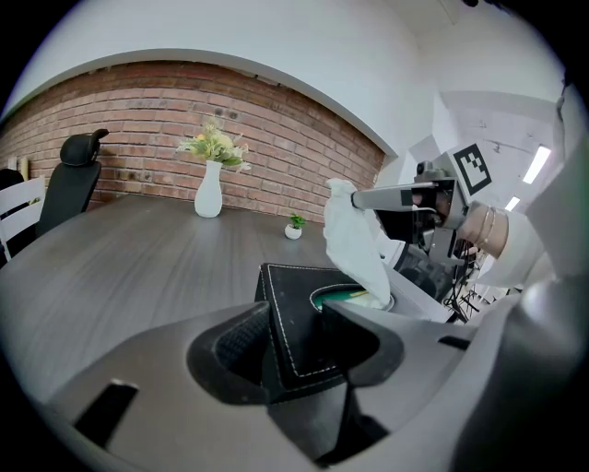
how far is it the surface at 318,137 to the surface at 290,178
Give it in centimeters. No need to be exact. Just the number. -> 29
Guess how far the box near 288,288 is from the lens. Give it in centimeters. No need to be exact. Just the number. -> 13
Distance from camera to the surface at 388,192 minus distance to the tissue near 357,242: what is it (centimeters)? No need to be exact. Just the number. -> -3
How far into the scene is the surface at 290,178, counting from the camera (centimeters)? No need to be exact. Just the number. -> 74
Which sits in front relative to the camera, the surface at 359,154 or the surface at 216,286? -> surface at 216,286
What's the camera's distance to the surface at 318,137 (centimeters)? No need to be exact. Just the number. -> 69
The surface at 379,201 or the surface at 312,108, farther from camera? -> surface at 312,108
